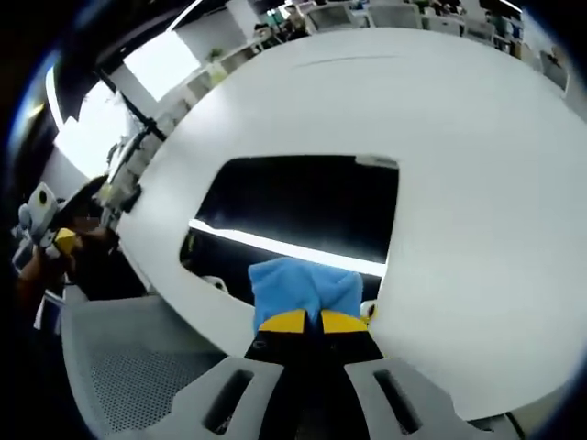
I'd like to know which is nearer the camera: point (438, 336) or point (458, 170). The closer one is point (438, 336).
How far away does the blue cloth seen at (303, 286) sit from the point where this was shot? It's 11.7 centimeters away.
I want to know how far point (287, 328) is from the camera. Somewhere near 9.0 centimeters.
